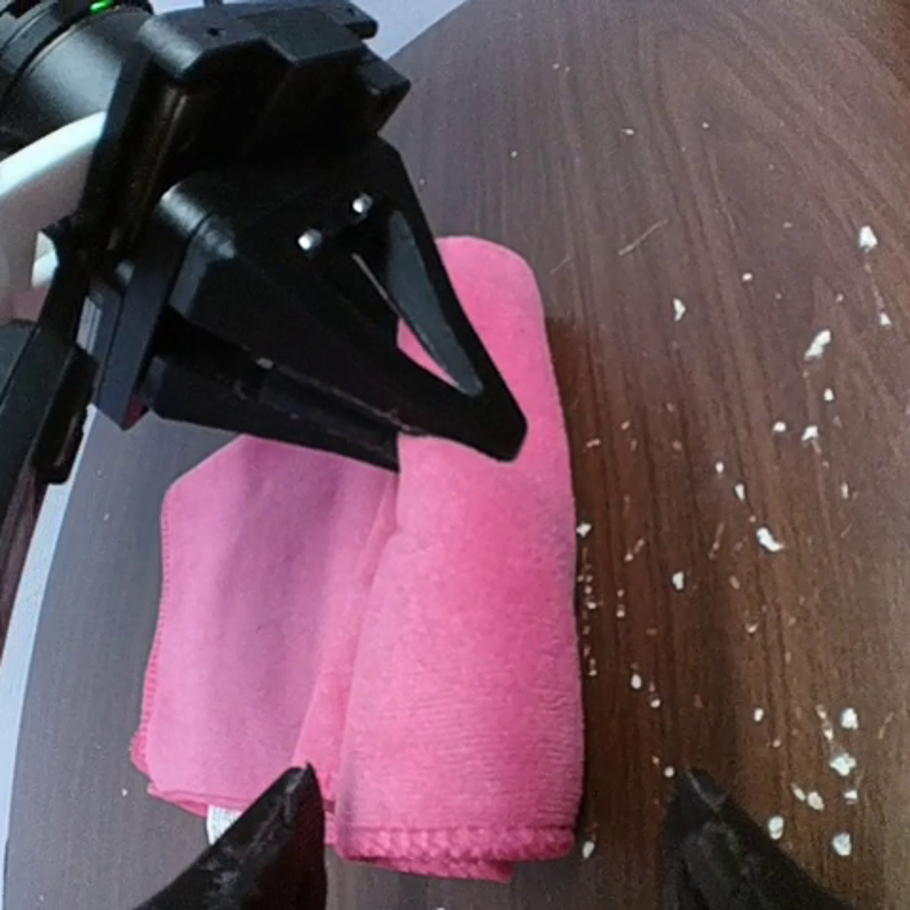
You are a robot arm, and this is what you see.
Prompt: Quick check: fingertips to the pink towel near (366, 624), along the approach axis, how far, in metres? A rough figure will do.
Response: 0.04

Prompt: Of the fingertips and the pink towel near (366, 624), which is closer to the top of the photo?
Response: The pink towel near (366, 624)

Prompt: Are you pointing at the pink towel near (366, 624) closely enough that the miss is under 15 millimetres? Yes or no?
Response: No

